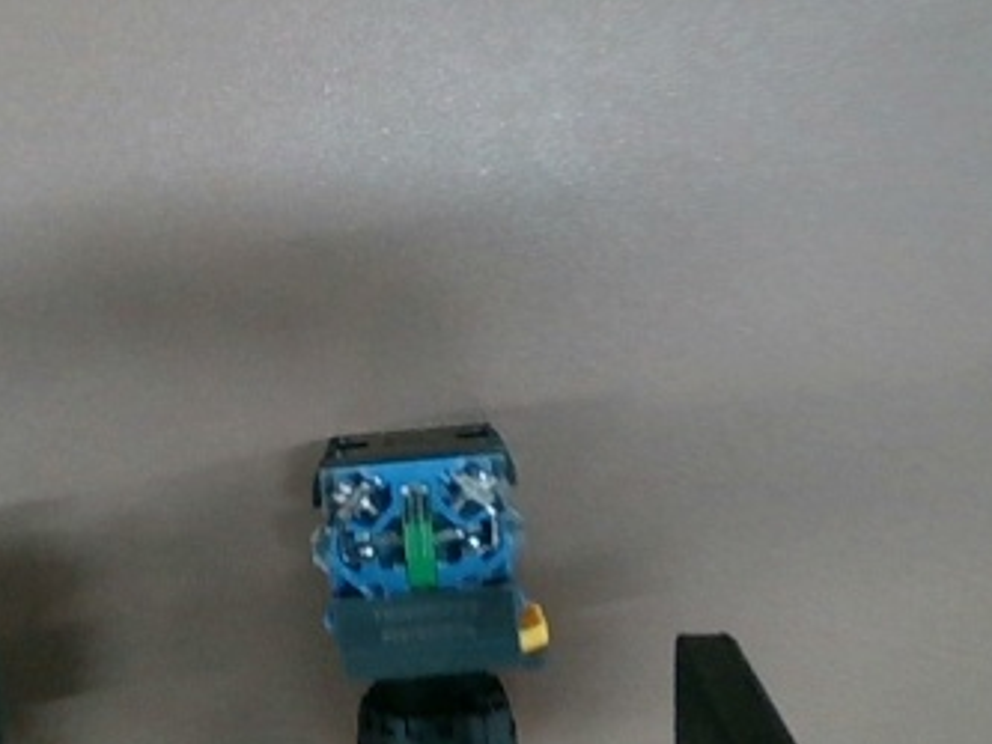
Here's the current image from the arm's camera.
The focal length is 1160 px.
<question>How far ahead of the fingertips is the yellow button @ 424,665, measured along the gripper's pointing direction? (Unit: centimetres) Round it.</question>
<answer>about 3 cm</answer>
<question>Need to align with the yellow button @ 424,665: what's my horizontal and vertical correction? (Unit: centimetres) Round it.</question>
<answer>right by 1 cm and down by 2 cm</answer>
